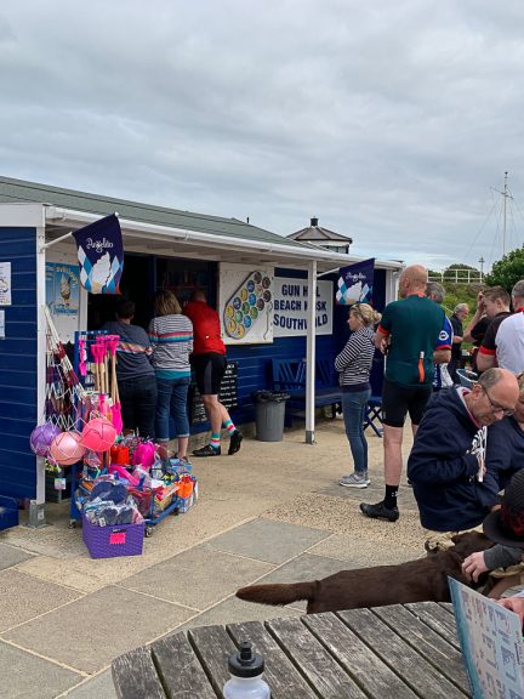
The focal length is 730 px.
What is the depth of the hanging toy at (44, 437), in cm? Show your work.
Opposite edges: (51, 422), (34, 454)
Actual span ≈ 25.1 cm
Apparent span = √((51 - 34)² + (454 - 422)²) = 36 px
Depth = focal length · actual span / apparent span = 730 · 25.1 / 36 = 509.0 cm
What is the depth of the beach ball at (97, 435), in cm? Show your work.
Opposite edges: (81, 435), (117, 435)
Actual span ≈ 24.7 cm
Apparent span = 117 - 81 = 36 px
Depth = focal length · actual span / apparent span = 730 · 24.7 / 36 = 500.9 cm
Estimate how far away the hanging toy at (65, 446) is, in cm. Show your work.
Opposite edges: (48, 449), (85, 449)
Actual span ≈ 25.1 cm
Apparent span = 85 - 48 = 37 px
Depth = focal length · actual span / apparent span = 730 · 25.1 / 37 = 495.2 cm
